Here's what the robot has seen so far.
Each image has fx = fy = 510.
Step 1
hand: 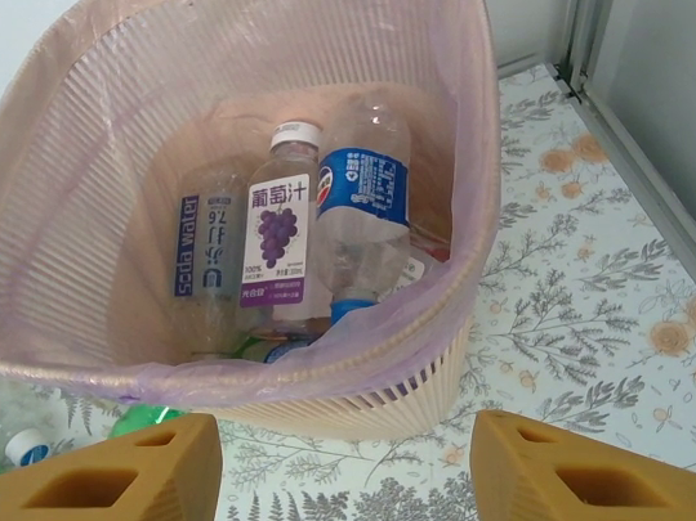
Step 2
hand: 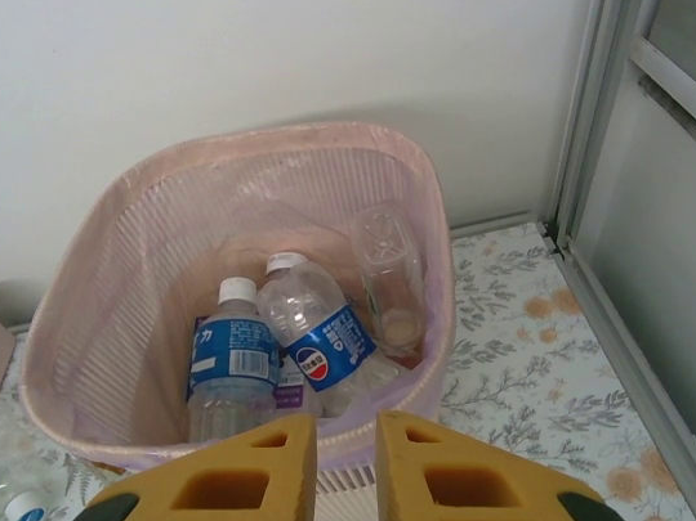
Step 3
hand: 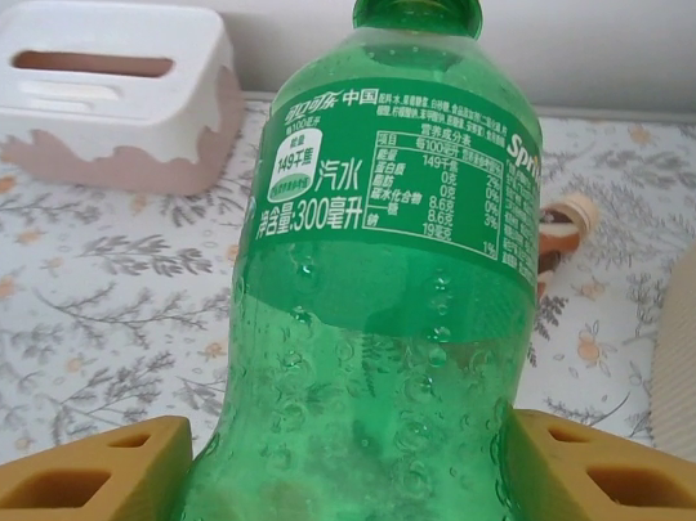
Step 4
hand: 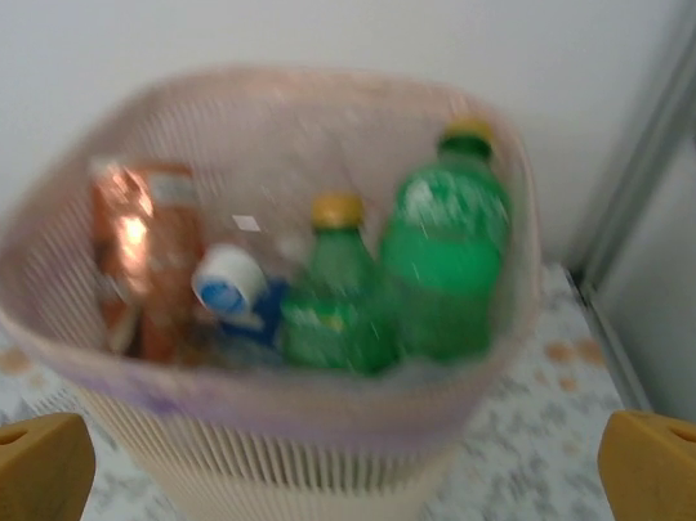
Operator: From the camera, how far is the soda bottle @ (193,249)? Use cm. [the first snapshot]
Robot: 36.1 centimetres
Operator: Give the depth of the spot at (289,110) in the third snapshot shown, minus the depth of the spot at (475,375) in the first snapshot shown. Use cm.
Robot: -34.7 centimetres
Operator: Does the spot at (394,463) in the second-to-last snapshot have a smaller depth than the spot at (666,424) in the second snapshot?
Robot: yes
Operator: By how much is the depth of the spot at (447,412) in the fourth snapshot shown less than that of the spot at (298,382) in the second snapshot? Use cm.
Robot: 21.6 centimetres
